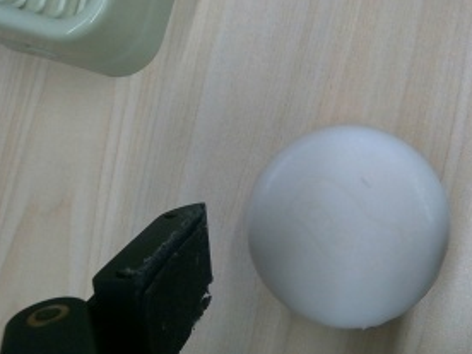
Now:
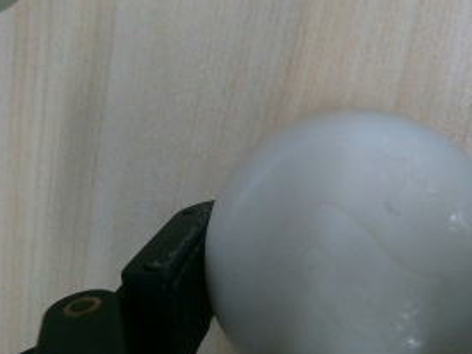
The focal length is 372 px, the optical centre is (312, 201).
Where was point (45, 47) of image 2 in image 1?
[158, 95]
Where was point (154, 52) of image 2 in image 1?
[229, 98]
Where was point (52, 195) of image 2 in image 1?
[150, 194]
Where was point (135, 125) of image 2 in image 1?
[212, 146]
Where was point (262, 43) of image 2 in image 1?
[301, 93]
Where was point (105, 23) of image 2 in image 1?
[198, 79]
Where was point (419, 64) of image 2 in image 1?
[411, 106]
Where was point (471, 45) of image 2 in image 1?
[448, 94]
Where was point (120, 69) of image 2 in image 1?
[205, 109]
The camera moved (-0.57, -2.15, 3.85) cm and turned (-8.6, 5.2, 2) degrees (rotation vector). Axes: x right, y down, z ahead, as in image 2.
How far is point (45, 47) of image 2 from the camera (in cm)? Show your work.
Same point in image 1: (158, 95)
Lens distortion: small
Corrected for the turn = (158, 95) rotated by (8.6, -5.2, -2) degrees = (101, 32)
Shift in x = 101 - 45 = 56 px
Pixels from centre = 101 - 312 = -211 px
Depth = (focal length * move right - pixels from centre * move ahead) / shift = (372 * (-0.57) - (-211) * 3.85) / 56 = (-212.04 - (-812.35)) / 56 = 600.31 / 56 = 10.7 cm
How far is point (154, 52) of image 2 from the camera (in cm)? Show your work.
Same point in image 1: (229, 98)
Lens distortion: small
Corrected for the turn = (229, 98) rotated by (8.6, -5.2, -2) degrees = (182, 35)
Shift in x = 182 - 154 = 28 px
Pixels from centre = 182 - 312 = -130 px
Depth = (focal length * move right - pixels from centre * move ahead) / shift = (372 * (-0.57) - (-130) * 3.85) / 28 = (-212.04 - (-500.5)) / 28 = 288.46 / 28 = 10.3 cm
